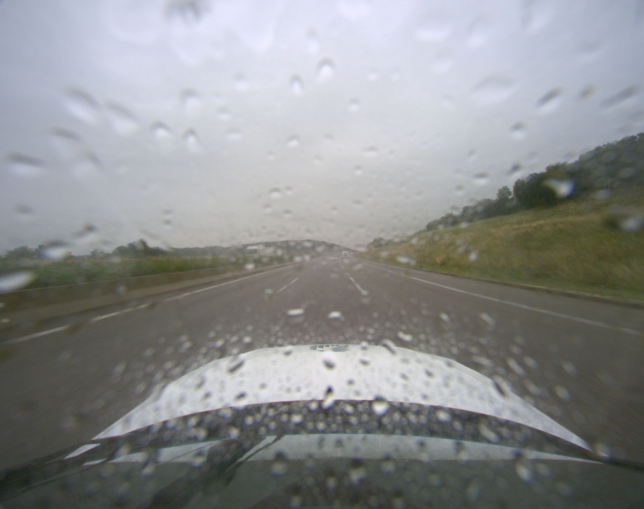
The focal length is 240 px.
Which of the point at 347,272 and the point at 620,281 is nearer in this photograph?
the point at 620,281

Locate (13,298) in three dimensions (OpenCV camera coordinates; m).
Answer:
(-7.12, 1.01, 5.48)

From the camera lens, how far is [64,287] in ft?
21.5

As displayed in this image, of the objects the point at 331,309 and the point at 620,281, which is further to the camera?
the point at 620,281

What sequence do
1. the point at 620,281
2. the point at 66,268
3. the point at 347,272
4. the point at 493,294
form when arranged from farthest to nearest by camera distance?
the point at 347,272, the point at 620,281, the point at 493,294, the point at 66,268

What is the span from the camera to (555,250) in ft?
46.9

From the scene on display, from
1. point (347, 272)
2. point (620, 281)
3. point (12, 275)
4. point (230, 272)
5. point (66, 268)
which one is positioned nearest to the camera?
point (12, 275)

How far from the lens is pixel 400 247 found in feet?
173

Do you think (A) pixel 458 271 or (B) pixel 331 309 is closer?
(B) pixel 331 309

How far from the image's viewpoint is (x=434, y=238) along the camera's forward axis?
36.1 m

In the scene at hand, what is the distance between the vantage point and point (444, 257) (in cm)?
2664

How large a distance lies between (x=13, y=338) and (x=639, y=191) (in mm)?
38195

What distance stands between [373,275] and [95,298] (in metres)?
14.1

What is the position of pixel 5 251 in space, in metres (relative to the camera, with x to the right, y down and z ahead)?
(-7.75, -0.03, 5.82)

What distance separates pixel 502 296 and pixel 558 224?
41.9 ft

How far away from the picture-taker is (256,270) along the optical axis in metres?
22.2

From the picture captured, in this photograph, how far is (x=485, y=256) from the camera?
19532 millimetres

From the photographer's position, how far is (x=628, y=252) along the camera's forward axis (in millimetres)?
10582

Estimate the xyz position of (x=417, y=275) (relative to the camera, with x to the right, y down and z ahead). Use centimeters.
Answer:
(631, 154, 1666)

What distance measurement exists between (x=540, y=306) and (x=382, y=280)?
7.67 metres

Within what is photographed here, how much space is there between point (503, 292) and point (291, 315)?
820cm

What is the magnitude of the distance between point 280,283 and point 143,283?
19.8 feet

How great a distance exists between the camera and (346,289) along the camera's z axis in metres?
10.2
